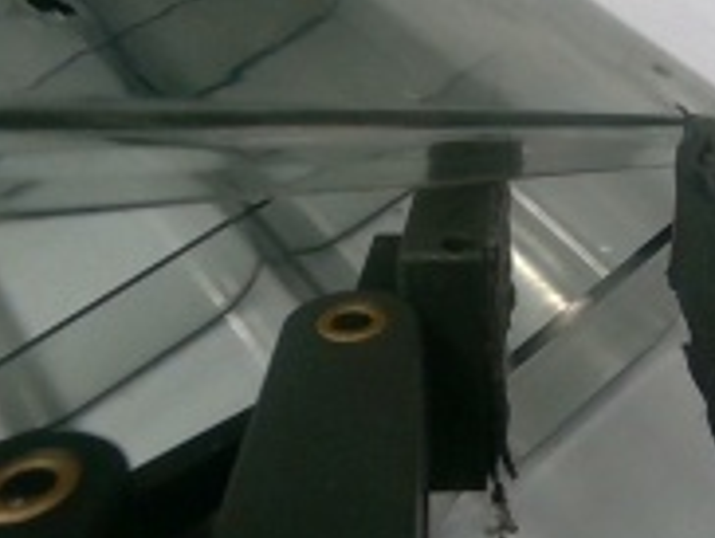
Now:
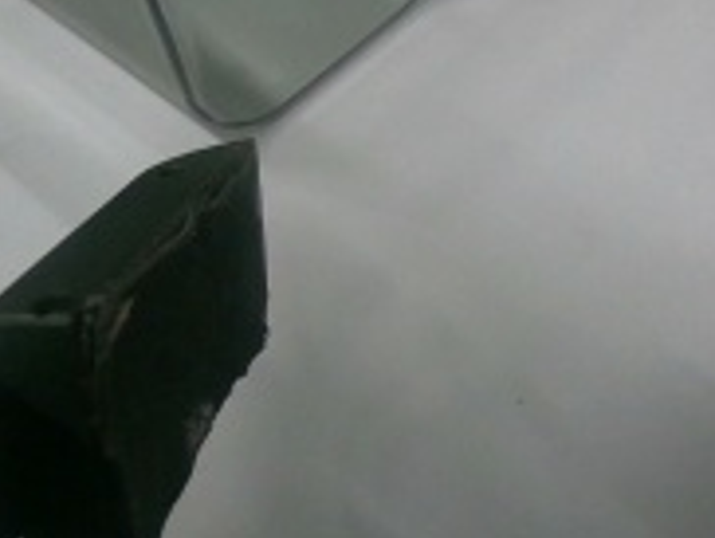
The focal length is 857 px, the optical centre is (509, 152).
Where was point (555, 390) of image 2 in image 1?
out of view
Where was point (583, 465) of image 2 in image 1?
out of view
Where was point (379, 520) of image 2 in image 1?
out of view
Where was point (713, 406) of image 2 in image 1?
out of view
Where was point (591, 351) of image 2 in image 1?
out of view
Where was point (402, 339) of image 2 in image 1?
out of view
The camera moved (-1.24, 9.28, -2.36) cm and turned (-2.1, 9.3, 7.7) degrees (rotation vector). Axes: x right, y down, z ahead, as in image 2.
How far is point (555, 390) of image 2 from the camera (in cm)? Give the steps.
Same point in image 1: out of view, so can't triangulate
Estimated depth ~ 12.1 cm
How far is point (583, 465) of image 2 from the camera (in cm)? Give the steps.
Same point in image 1: out of view, so can't triangulate
Estimated depth ~ 11.5 cm
